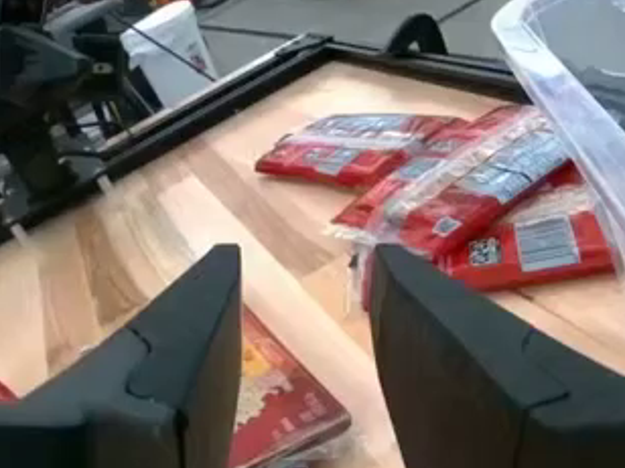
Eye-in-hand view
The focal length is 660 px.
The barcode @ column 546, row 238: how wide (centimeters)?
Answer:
Best guess: 2.8 cm.
